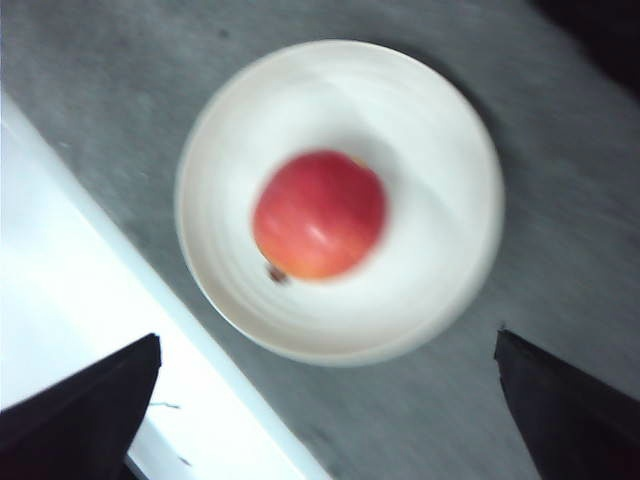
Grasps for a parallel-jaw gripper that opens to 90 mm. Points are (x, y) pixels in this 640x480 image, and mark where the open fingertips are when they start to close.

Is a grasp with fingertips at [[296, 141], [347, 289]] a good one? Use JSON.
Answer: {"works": true}

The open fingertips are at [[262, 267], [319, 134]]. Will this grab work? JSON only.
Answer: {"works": true}

